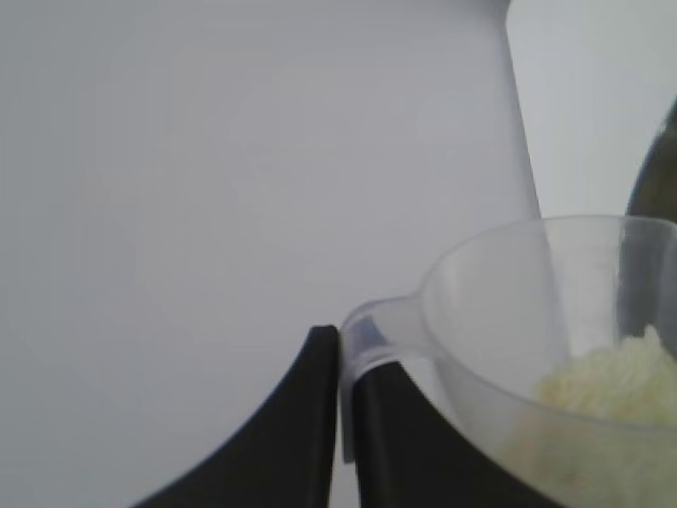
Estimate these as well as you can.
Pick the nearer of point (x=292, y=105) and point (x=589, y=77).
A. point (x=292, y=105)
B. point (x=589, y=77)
B. point (x=589, y=77)

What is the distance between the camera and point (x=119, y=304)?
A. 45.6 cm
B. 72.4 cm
A. 45.6 cm

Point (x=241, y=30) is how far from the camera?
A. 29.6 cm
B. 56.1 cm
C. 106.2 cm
B. 56.1 cm

